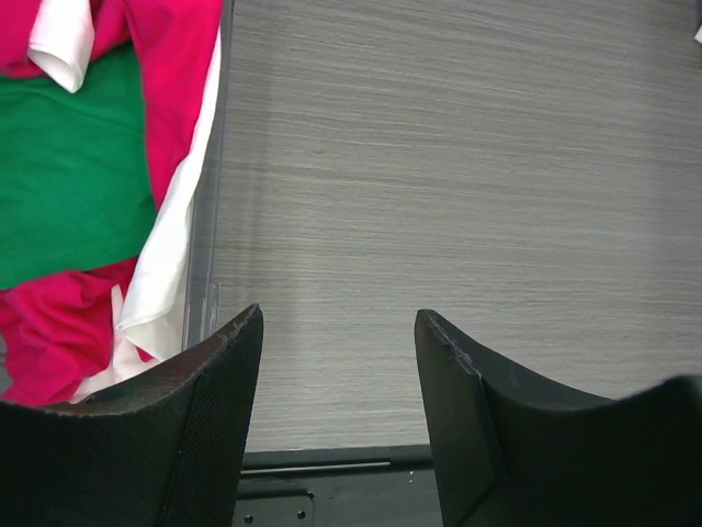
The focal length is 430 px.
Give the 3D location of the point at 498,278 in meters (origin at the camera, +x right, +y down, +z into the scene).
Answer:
(0.135, 0.011, 0.397)

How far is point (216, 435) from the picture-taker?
3.70 inches

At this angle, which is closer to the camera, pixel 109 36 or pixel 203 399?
pixel 203 399

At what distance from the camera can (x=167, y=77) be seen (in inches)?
9.86

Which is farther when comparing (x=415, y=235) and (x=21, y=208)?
(x=415, y=235)

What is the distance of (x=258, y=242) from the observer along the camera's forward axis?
1.142 feet

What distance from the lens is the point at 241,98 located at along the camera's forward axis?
1.158ft

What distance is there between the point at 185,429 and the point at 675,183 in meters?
0.54

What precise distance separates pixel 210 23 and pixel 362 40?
0.573 feet

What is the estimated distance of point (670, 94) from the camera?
0.46 m

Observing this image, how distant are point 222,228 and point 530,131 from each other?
0.997 ft

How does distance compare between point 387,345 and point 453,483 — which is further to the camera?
point 387,345

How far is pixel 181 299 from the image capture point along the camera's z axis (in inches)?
10.07

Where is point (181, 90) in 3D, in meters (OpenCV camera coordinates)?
(-0.101, -0.103, 0.252)

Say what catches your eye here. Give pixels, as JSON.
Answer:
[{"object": "clear plastic tub", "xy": [203, 253]}]

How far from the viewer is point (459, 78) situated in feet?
1.32

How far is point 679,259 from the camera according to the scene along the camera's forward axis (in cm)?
44.8

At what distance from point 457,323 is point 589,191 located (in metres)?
0.20
